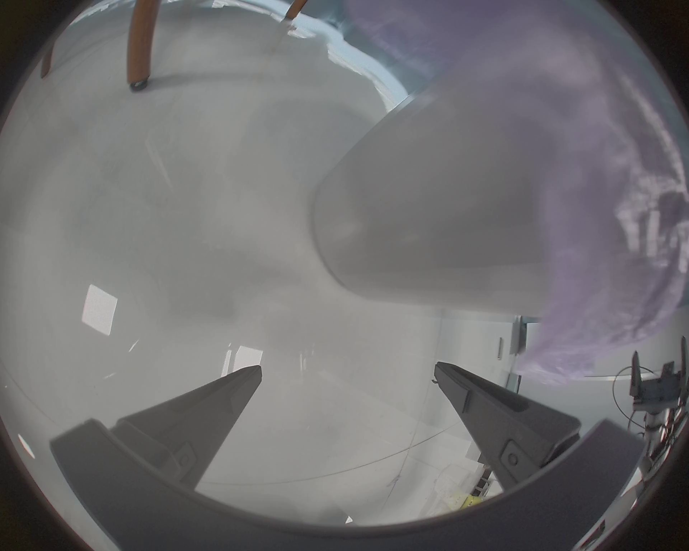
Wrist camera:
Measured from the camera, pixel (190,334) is 4.7 inches away.
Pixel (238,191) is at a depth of 6.0 inches.
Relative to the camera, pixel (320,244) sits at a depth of 7.8 inches.
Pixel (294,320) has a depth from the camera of 6.9 inches.
